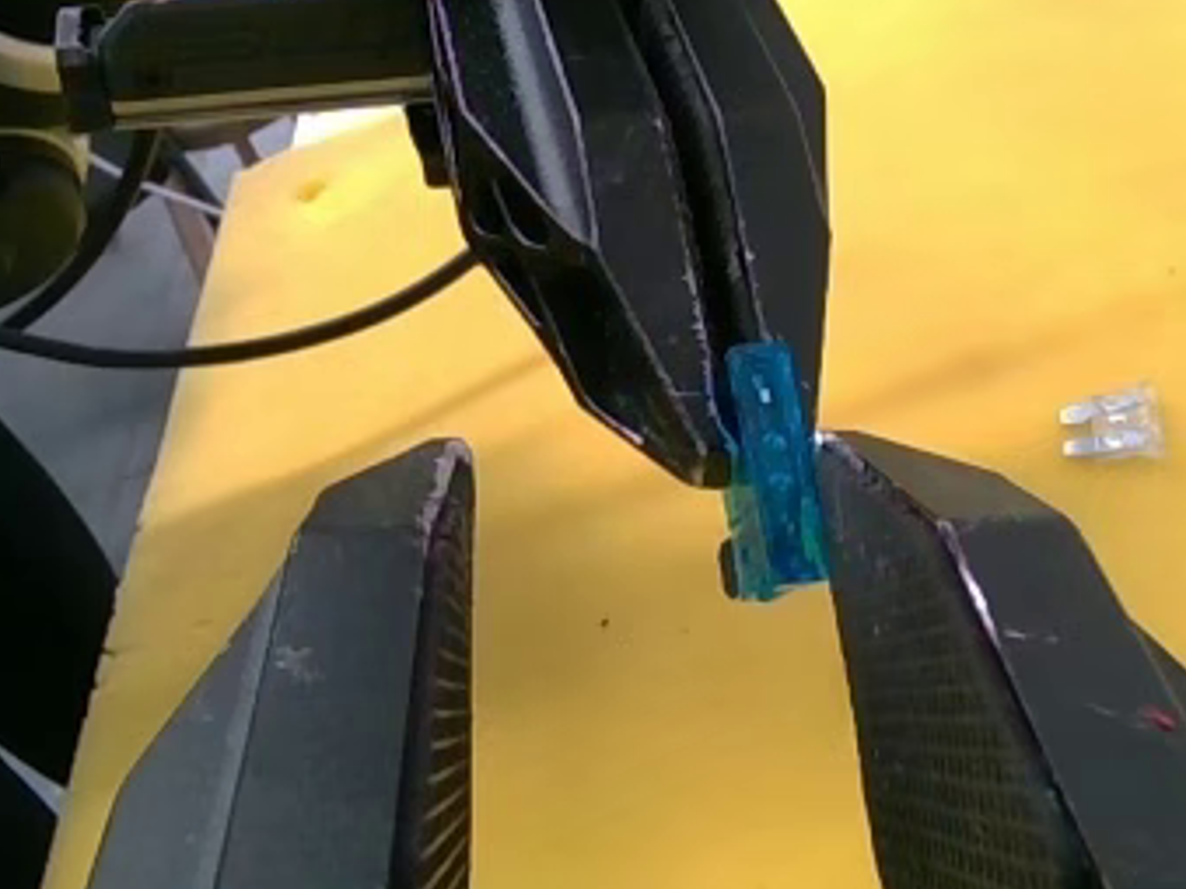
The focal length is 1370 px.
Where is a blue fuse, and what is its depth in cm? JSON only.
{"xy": [774, 509], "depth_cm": 10.2}
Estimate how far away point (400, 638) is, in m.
0.070
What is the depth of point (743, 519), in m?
0.105
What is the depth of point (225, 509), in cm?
37.8
